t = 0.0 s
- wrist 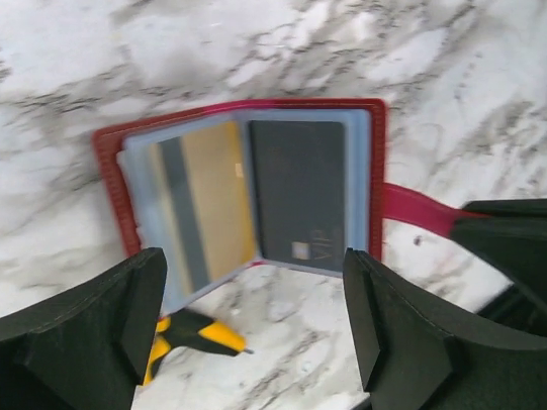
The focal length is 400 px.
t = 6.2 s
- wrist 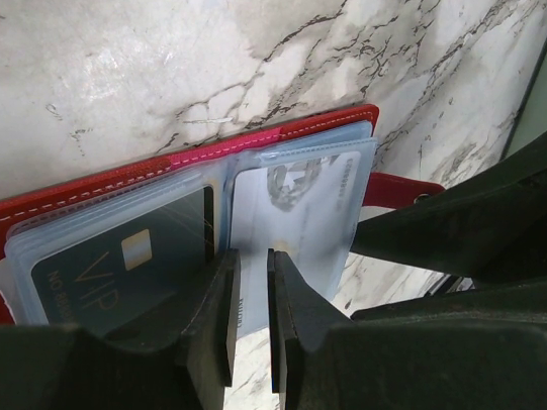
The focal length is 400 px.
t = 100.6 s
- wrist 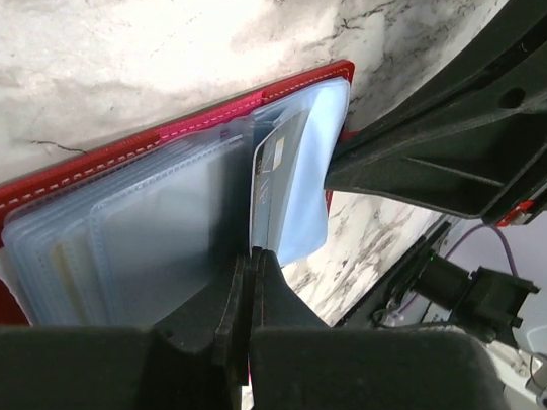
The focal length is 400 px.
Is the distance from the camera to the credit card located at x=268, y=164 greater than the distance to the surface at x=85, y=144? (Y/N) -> Y
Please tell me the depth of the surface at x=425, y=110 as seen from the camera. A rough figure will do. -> About 171 mm
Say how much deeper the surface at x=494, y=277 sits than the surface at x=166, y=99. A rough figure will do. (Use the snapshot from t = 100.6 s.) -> About 382 mm
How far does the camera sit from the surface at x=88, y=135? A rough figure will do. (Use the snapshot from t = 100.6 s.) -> About 98 mm
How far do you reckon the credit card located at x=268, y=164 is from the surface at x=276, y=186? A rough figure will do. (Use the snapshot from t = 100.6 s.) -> About 16 mm
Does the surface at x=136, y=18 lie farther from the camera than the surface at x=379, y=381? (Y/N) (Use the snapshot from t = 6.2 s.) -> Y
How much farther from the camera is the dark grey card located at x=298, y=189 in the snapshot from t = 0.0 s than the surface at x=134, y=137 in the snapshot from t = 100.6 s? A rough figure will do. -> 105 mm
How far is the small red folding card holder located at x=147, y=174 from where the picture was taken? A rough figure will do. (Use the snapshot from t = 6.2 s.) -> About 109 mm
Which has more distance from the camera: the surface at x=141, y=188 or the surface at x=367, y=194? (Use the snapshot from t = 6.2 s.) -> The surface at x=367, y=194
